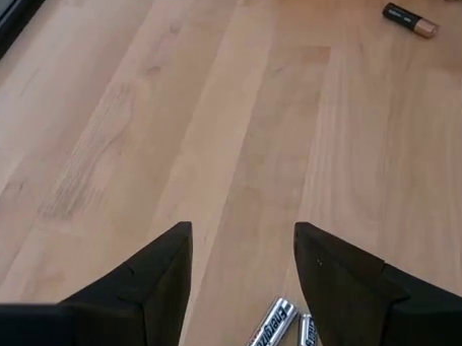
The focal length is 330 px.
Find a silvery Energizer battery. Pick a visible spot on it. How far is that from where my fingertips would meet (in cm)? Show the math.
Where the fingertips would meet: at (250, 236), depth ≈ 11.0 cm
Silvery Energizer battery: at (281, 313), depth ≈ 17.4 cm
Ahead = object depth - fingertip depth = 17.4 - 11.0 = 6.4 cm
Right of the fingertips ≈ 2.3 cm
Down from the fingertips ≈ 5.2 cm
Distance = √(ahead² + right² + down²) = √(6.4² + 2.3² + 5.2²) = 8.6 cm
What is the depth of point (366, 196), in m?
0.199
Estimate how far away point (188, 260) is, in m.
0.094
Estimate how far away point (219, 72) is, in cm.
27.6
